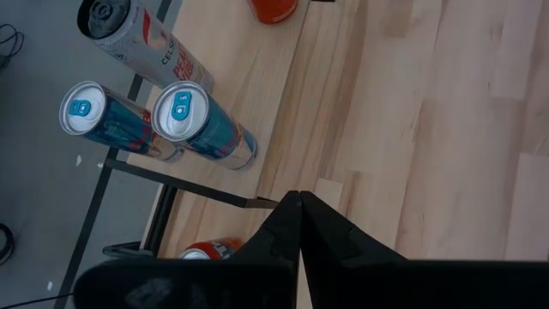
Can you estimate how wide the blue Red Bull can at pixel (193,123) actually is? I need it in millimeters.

Approximately 44 mm.

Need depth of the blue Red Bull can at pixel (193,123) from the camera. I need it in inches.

I'd say 8.5 in.

